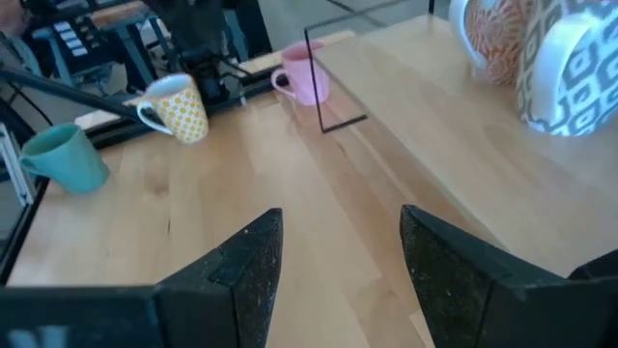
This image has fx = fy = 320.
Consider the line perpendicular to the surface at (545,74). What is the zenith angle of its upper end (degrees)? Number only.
81
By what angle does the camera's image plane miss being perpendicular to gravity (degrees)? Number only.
47
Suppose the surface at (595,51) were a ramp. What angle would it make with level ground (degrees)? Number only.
89
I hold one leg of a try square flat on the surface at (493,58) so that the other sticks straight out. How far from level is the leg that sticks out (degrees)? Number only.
8
